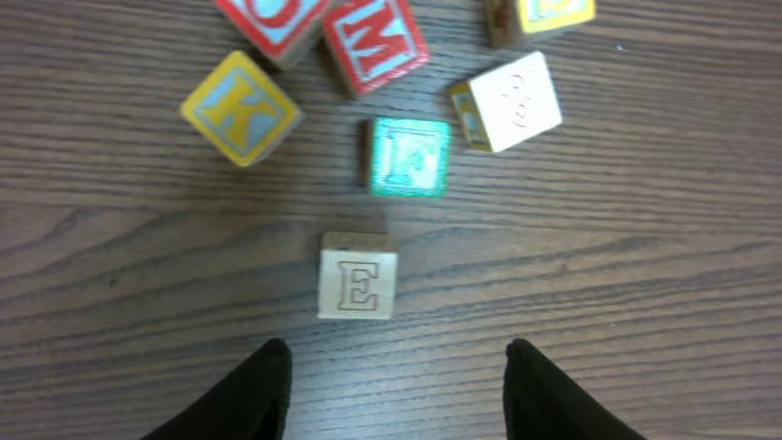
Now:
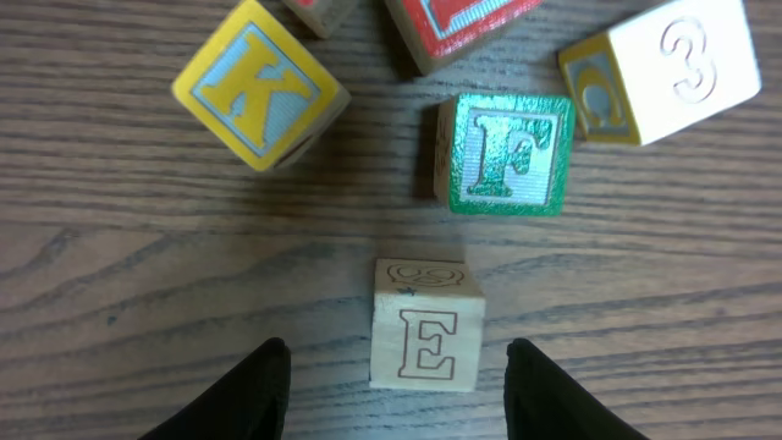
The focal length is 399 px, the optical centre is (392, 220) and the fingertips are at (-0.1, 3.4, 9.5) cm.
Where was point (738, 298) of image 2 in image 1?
[575, 257]
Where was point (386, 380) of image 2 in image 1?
[329, 312]
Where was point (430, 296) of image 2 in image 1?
[360, 252]
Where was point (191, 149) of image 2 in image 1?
[182, 149]
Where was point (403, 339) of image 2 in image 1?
[341, 282]
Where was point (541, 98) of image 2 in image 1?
[430, 121]
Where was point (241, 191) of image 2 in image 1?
[220, 181]
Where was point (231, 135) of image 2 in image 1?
[222, 141]
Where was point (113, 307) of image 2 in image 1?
[114, 271]
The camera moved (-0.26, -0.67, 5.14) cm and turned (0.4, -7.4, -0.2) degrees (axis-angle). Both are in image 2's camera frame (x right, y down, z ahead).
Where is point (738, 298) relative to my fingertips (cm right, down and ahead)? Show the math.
In image 1: (575, 257)
Lens distortion: small
With the camera's turn undone = (575, 257) rotated by (-0.4, 7.4, 0.2) degrees = (642, 263)
Shift in x = 642 − 738 = -96 px
Pixels from centre = 642 − 392 = 250 px
Depth = (focal length × move right − pixels from centre × move ahead) ÷ shift = (399 × (-0.26) − 250 × 5.14) ÷ (-96) = (-103.74 − 1285) ÷ (-96) = -1388.74 ÷ (-96) = 14.5 cm
Right of the camera ≈ 12.8 cm
Down from the camera ≈ 2.9 cm
From the fingertips = (right, down, depth) − fingertips = (12.8, 2.9, 14.5) − (-0.1, 3.4, 9.5) = (12.9, -0.5, 5.0) cm
Between the fingers? no
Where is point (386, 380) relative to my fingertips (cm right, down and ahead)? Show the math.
In image 1: (329, 312)
Lens distortion: small
With the camera's turn undone = (329, 312) rotated by (-0.4, 7.4, 0.2) degrees = (381, 314)
Shift in y = 314 − 380 = -66 px
Pixels from centre = 314 − 220 = 94 px
Depth = (focal length × move down − pixels from centre × move ahead) ÷ shift = (399 × (-0.67) − 94 × 5.14) ÷ (-66) = (-267.33 − 483.16) ÷ (-66) = -750.49 ÷ (-66) = 11.4 cm
Right of the camera = (x − centre x) × depth ÷ focal length = (386 − 392) × 11.4 ÷ 399 = -0.2 cm
Down from the camera = (y − centre y) × depth ÷ focal length = (380 − 220) × 11.4 ÷ 399 = 4.6 cm
From the fingertips = (right, down, depth) − fingertips = (-0.2, 4.6, 11.4) − (-0.1, 3.4, 9.5) = (-0.1, 1.2, 1.9) cm
Between the fingers? no
